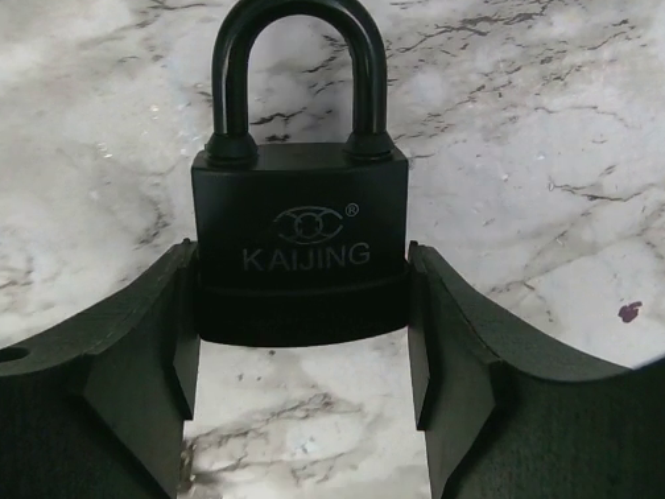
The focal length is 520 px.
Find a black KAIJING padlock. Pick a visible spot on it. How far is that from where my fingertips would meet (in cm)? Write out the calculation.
Where the fingertips would meet: pixel (309, 258), depth ≈ 14.9 cm
Black KAIJING padlock: pixel (300, 222), depth ≈ 12.2 cm
Ahead = object depth - fingertip depth = 12.2 - 14.9 = -2.7 cm
Right of the fingertips ≈ -0.1 cm
Down from the fingertips ≈ -1.2 cm
Straight-line distance = √(ahead² + right² + down²) = √((-2.7)² + (-0.1)² + (-1.2)²) = 3.0 cm
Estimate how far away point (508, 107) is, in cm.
15.2
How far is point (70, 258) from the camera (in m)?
0.179
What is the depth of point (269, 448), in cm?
22.3
